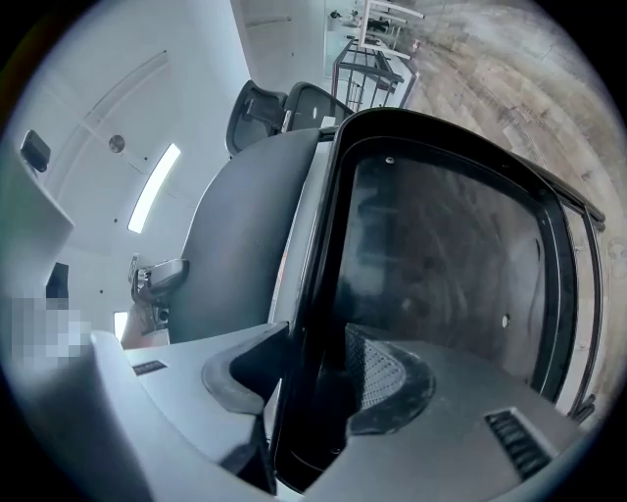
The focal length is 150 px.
From this vantage point, how far off is the point at (312,113)? (in centimetres) Just the number. -> 44.5
